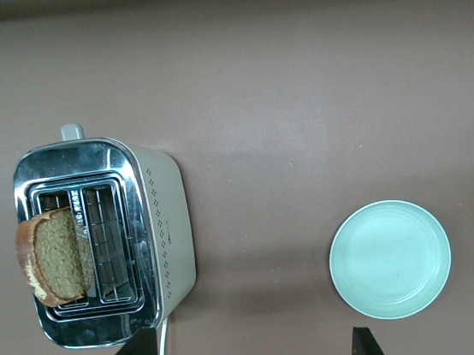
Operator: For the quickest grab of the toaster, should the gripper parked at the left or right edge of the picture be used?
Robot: left
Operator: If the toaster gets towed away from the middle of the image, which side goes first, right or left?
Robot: left
